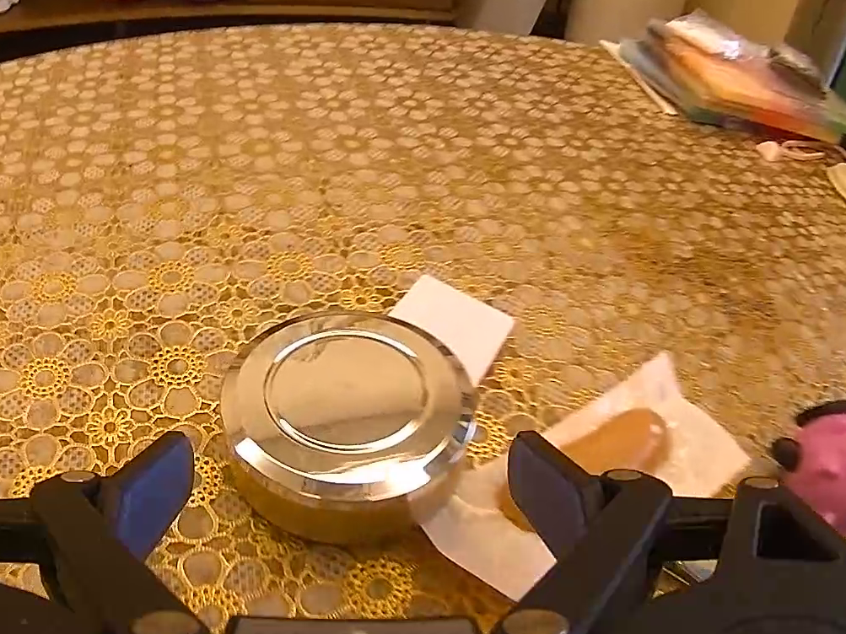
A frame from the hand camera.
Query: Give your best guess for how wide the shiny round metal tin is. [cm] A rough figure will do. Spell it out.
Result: Seven centimetres.
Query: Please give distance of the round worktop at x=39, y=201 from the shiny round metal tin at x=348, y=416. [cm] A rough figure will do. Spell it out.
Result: Nineteen centimetres.
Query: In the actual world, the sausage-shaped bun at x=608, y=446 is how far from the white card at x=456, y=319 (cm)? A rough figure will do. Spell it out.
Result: Seven centimetres.
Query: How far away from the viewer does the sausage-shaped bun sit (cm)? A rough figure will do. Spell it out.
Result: Nineteen centimetres.
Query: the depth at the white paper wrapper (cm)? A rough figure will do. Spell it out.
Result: Twenty centimetres.
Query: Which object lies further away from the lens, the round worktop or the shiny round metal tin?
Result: The round worktop.
